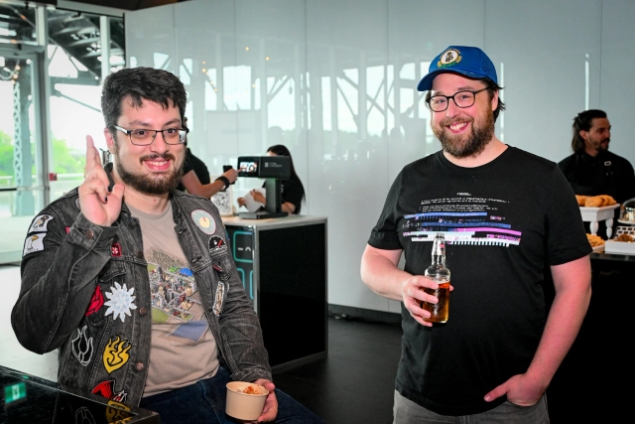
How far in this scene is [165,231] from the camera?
1995 mm

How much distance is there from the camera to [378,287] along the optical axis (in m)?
2.08

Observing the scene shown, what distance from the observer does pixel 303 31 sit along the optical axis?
262 inches

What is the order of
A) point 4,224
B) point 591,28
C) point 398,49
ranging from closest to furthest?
1. point 591,28
2. point 398,49
3. point 4,224

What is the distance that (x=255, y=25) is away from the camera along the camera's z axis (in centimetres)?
699

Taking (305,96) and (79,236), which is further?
(305,96)

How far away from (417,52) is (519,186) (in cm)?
416

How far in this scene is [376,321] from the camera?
6281mm

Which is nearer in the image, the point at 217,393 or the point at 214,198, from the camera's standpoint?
the point at 217,393

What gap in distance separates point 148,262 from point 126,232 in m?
0.10

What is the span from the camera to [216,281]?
2.03 metres

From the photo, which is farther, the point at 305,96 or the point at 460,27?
the point at 305,96

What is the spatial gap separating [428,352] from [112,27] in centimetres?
892

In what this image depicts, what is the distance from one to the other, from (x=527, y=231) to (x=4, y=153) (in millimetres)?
8950

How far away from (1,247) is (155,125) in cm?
838

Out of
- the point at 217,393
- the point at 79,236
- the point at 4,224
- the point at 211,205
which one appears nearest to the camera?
the point at 79,236

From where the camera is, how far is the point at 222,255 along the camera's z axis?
6.75 feet

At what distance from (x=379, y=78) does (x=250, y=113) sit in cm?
161

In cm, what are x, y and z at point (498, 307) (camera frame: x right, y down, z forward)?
(51, 27, 192)

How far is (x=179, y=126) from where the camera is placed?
1953mm

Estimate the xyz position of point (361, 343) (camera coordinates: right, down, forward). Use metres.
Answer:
(0.36, 1.07, 5.61)

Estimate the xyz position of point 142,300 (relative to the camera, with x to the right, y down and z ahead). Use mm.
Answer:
(-464, 234, 1812)

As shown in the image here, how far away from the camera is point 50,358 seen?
5055 mm
